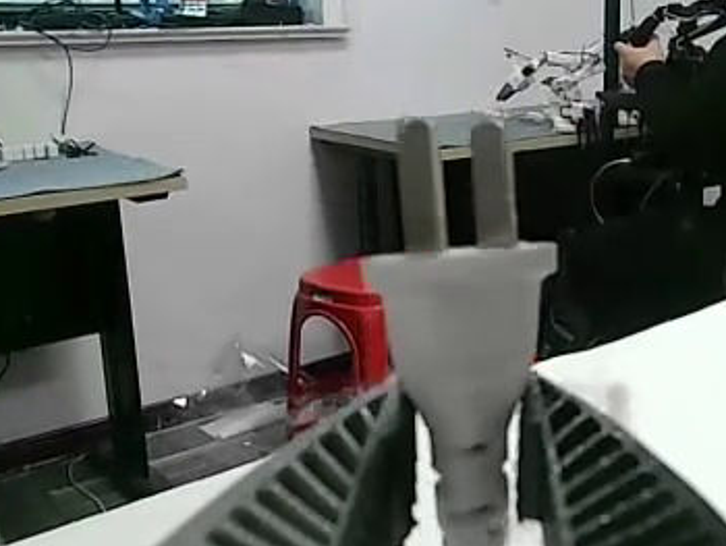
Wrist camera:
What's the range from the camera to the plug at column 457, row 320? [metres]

0.122

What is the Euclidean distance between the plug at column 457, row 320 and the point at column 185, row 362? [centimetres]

222.8

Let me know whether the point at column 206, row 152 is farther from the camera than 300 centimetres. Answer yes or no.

no

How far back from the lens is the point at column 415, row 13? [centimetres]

242.2

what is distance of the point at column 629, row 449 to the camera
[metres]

0.109

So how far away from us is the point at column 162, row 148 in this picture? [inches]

85.6

